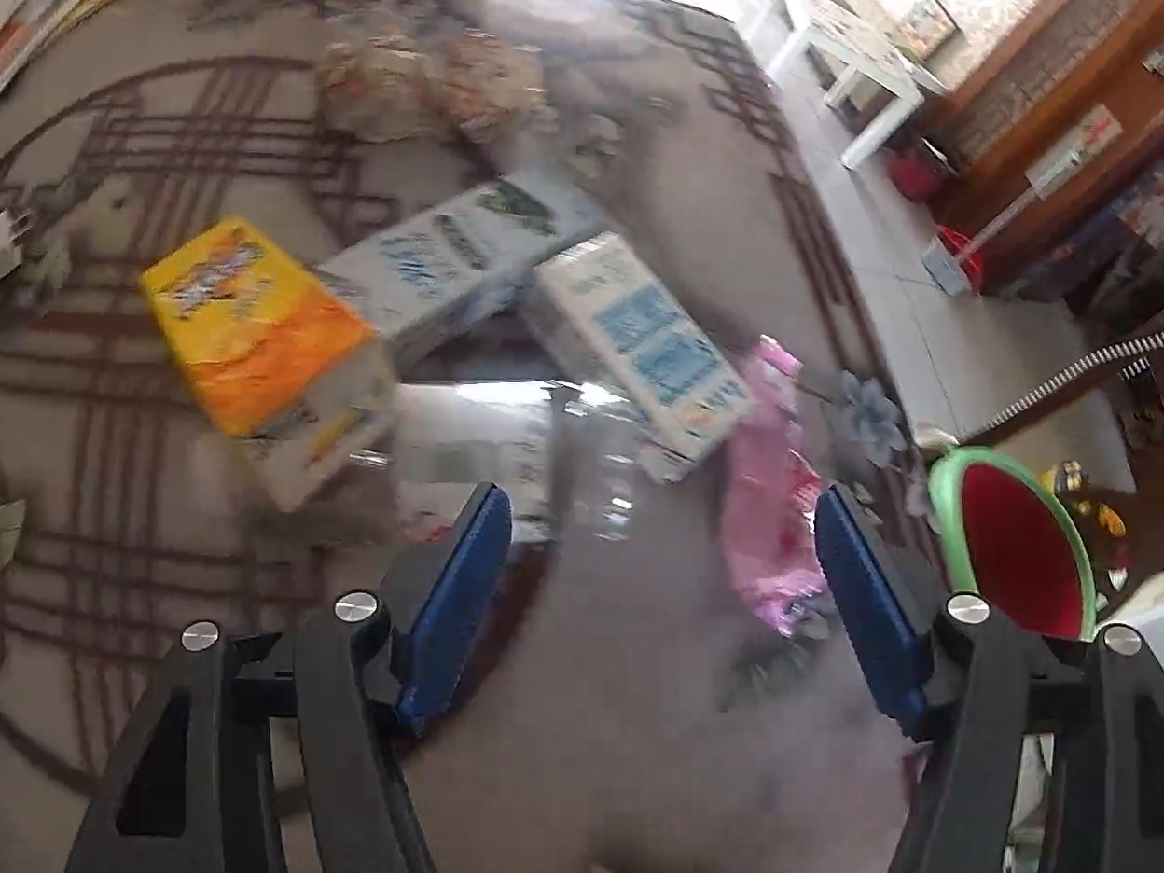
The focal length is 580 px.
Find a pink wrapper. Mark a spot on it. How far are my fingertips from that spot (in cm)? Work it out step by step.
Where the fingertips would meet: at (662, 502), depth ~ 13.1 cm
Pink wrapper: at (771, 527), depth ~ 25.2 cm
Forward = object depth - fingertip depth = 25.2 - 13.1 = 12.1 cm
Right of the fingertips ~ 5.0 cm
Down from the fingertips ~ 4.5 cm
Total distance = sqrt(forward**2 + right**2 + down**2) = sqrt(12.1**2 + 5.0**2 + 4.5**2) = 13.8 cm
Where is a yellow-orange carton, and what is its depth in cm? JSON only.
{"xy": [263, 331], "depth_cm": 14.7}
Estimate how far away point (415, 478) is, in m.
0.17
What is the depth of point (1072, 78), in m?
1.60
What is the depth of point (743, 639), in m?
0.24
